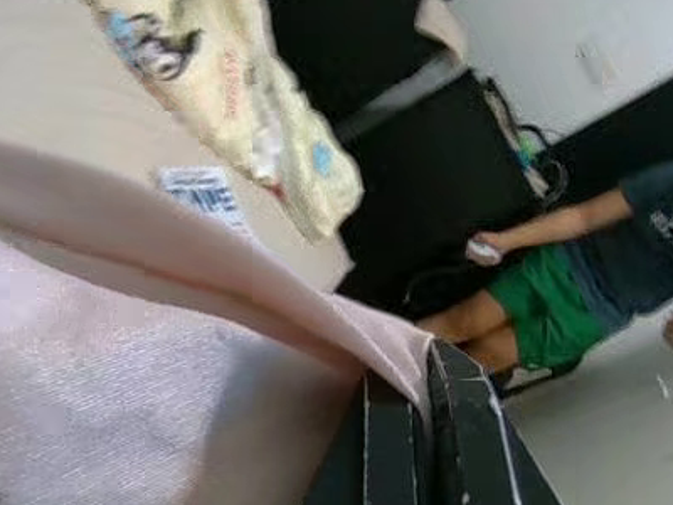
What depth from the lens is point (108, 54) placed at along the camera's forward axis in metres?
1.049

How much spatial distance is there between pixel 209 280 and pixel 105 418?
0.082 feet

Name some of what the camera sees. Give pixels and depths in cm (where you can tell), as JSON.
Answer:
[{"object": "pink cloth", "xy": [42, 382], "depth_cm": 8.5}, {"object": "person", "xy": [613, 256]}]

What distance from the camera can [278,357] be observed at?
0.321ft

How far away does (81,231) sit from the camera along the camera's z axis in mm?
111

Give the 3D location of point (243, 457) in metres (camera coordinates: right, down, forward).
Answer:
(-0.013, 0.028, 0.091)

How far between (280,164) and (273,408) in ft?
4.330

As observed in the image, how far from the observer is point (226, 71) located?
48.92 inches

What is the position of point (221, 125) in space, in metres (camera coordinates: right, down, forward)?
(-0.204, -0.224, 1.236)

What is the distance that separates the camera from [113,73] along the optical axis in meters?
1.034

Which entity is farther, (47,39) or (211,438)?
(47,39)

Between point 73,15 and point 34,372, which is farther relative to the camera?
point 73,15

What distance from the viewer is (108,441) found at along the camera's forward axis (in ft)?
0.291

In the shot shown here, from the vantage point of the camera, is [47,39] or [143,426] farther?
[47,39]

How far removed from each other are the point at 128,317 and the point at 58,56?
94.5cm

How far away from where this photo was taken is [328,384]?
3.73 inches

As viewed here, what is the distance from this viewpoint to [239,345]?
0.098m

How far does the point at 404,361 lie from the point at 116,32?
1.101 metres
